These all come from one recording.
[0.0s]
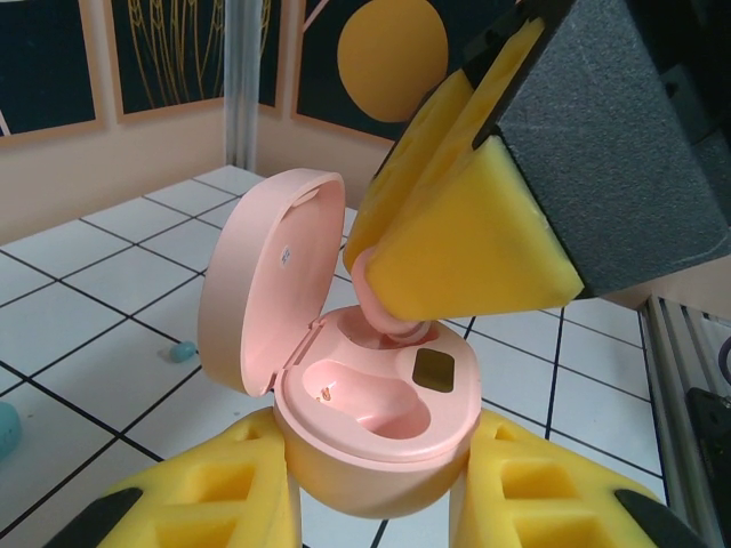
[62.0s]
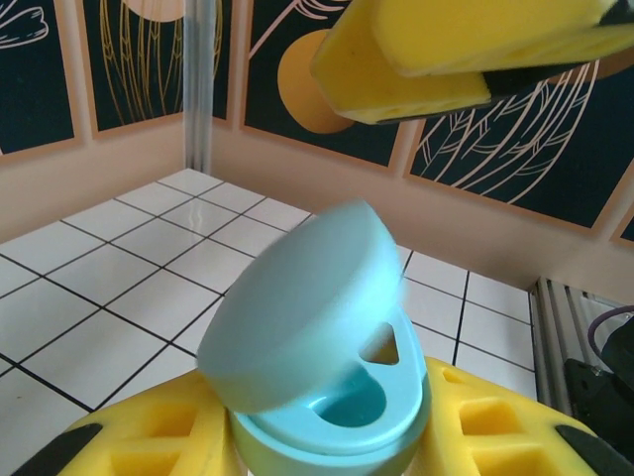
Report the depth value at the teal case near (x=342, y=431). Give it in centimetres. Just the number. 6.1
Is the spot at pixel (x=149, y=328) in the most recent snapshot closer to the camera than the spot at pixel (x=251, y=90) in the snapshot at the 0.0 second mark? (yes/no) Yes.
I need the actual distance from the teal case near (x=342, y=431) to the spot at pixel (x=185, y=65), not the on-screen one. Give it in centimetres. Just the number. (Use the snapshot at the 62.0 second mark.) 83.0
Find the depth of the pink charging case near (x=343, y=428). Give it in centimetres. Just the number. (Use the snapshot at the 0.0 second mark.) 7.9
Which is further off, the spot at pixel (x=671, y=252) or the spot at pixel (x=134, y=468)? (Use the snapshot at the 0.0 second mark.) spot at pixel (x=134, y=468)
